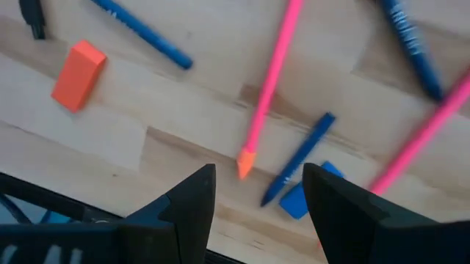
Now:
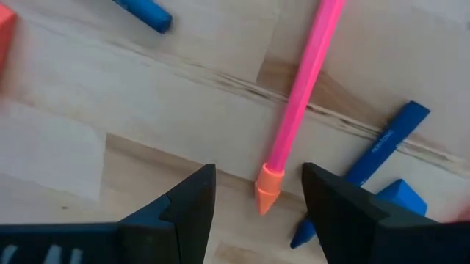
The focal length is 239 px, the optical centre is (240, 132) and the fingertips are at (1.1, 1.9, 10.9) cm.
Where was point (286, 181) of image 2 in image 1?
[256, 159]
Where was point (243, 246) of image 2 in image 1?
[230, 205]
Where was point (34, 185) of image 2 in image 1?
[97, 159]
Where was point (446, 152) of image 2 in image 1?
[354, 144]
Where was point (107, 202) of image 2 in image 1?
[143, 171]
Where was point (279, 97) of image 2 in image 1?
[251, 107]
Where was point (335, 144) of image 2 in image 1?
[285, 136]
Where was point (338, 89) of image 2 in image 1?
[286, 103]
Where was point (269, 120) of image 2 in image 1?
[246, 121]
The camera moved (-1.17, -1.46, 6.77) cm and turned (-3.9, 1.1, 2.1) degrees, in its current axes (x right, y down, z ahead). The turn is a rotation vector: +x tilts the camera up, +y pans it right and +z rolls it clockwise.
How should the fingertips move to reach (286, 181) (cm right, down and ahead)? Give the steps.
In image 1: (256, 159)
Lens distortion: small
Corrected for the turn = (256, 159) rotated by (3.9, -1.1, -2.1) degrees = (252, 142)
Shift in y = 142 - 181 = -39 px
Pixels from centre = 142 - 132 = 10 px
Depth = (focal length * move down - pixels from centre * move ahead) / shift = (239 * (-1.46) - 10 * 6.77) / (-39) = (-348.94 - 67.7) / (-39) = -416.64 / (-39) = 10.7 cm
Right of the camera = (x - centre x) * depth / focal length = (286 - 240) * 10.7 / 239 = 2.1 cm
Down from the camera = (y - centre y) * depth / focal length = (181 - 132) * 10.7 / 239 = 2.2 cm
From the fingertips = (right, down, depth) - fingertips = (2.1, 2.2, 10.7) - (1.1, 1.9, 10.9) = (1.0, 0.3, -0.2) cm
Would the fingertips close on that exact spot? yes
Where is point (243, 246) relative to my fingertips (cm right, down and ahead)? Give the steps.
In image 1: (230, 205)
Lens distortion: small
Corrected for the turn = (230, 205) rotated by (3.9, -1.1, -2.1) degrees = (228, 188)
Shift in y = 188 - 246 = -58 px
Pixels from centre = 188 - 132 = 56 px
Depth = (focal length * move down - pixels from centre * move ahead) / shift = (239 * (-1.46) - 56 * 6.77) / (-58) = (-348.94 - 379.12) / (-58) = -728.06 / (-58) = 12.6 cm
Right of the camera = (x - centre x) * depth / focal length = (243 - 240) * 12.6 / 239 = 0.2 cm
Down from the camera = (y - centre y) * depth / focal length = (246 - 132) * 12.6 / 239 = 6.0 cm
From the fingertips = (right, down, depth) - fingertips = (0.2, 6.0, 12.6) - (1.1, 1.9, 10.9) = (-0.9, 4.1, 1.7) cm
Would the fingertips close on that exact spot? no
